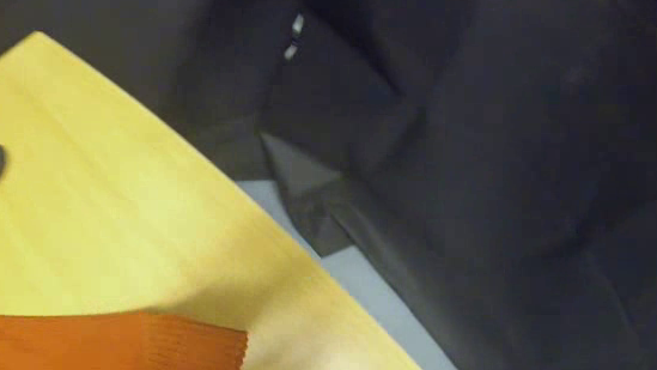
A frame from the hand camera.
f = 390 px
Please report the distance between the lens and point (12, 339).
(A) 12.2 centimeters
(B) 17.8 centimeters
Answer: B
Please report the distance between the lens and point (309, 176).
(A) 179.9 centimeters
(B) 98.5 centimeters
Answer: B
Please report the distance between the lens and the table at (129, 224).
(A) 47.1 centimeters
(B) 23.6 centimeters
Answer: B
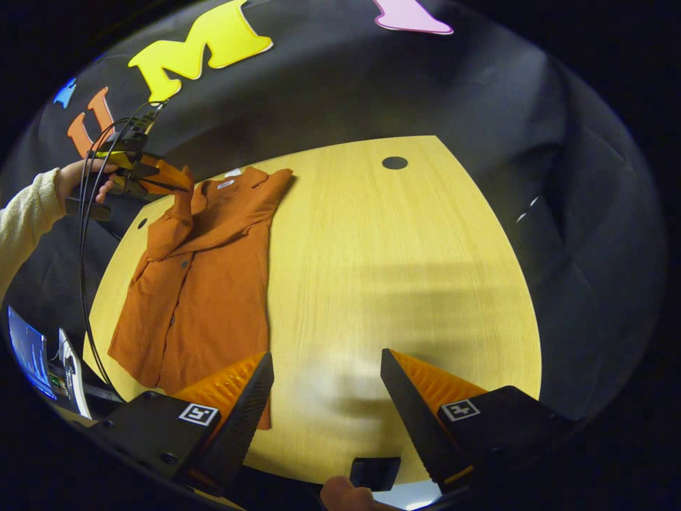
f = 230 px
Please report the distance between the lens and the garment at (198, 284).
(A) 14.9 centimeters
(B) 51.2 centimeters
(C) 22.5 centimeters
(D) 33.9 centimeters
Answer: D
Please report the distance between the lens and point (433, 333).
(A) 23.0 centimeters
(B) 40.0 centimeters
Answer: A
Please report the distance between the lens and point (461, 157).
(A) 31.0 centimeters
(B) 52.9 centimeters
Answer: B
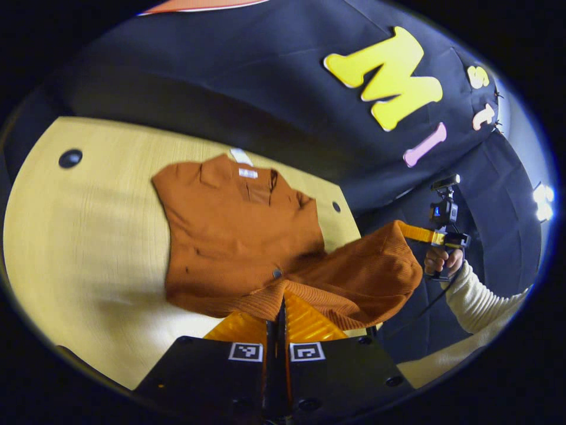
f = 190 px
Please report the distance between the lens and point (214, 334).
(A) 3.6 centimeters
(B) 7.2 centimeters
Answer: B
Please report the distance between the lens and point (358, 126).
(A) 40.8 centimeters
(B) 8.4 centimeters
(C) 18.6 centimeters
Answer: A
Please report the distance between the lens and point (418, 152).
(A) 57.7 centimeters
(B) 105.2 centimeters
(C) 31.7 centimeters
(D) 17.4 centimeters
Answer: A
